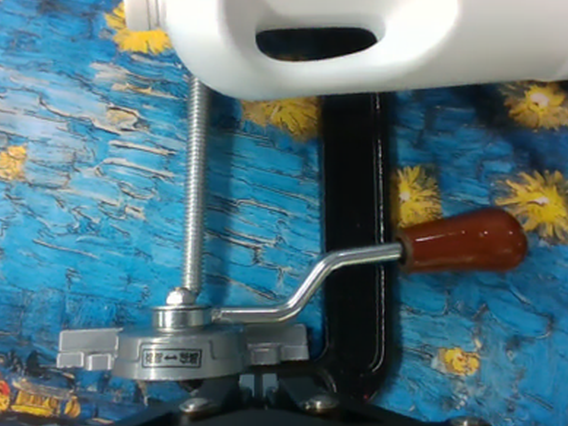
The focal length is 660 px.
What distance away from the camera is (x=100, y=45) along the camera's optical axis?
0.445m

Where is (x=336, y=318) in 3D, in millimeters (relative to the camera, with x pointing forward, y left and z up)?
(424, -34, -68)

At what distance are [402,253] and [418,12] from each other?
0.470ft

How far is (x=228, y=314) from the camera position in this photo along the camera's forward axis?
0.381 meters

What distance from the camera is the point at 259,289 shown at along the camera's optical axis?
0.435 m

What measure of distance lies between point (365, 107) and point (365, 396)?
18.8 cm

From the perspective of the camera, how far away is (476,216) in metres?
0.412

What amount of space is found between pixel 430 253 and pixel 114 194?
0.680 feet

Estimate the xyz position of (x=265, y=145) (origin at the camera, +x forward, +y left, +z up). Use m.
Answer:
(0.446, 0.013, 0.046)

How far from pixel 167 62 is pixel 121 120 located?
51 millimetres

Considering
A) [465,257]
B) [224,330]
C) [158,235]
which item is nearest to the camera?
[224,330]

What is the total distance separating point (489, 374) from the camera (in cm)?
44.0

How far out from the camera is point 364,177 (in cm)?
43.7

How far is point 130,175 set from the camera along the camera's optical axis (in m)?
0.437

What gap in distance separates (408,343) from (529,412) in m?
0.091

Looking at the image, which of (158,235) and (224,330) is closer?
(224,330)

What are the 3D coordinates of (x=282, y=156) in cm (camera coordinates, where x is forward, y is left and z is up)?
(44.6, 0.1, 3.8)

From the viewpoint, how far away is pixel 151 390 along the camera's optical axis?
42.4cm

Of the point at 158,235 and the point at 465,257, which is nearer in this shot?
the point at 465,257

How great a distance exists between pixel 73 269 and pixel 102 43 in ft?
0.504

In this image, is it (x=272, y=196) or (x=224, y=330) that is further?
(x=272, y=196)

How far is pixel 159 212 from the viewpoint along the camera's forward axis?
43.6 cm

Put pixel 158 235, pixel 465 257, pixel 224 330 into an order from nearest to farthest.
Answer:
1. pixel 224 330
2. pixel 465 257
3. pixel 158 235
